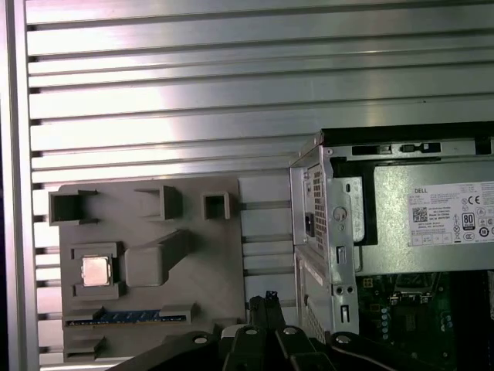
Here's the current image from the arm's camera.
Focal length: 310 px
If this picture were projected onto a translucent screen, which side would the cpu be on for someone watching from behind it: left or right? Right.
For the slowest grab of the cpu, should the gripper parked at the right or left edge of the picture be used? Right.
